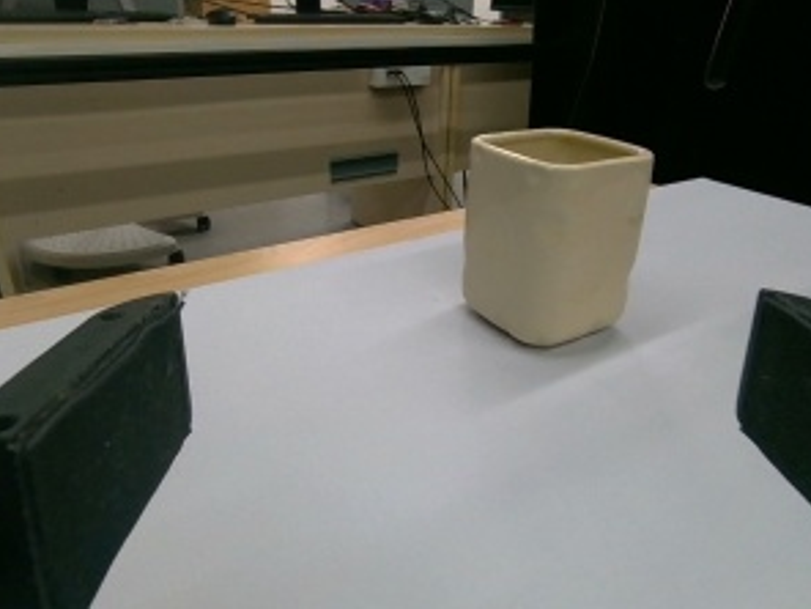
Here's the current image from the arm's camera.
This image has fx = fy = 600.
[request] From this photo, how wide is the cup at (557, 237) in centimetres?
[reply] Somewhere near 10 cm.
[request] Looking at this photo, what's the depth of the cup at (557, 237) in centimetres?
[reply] Roughly 30 cm from the viewpoint.
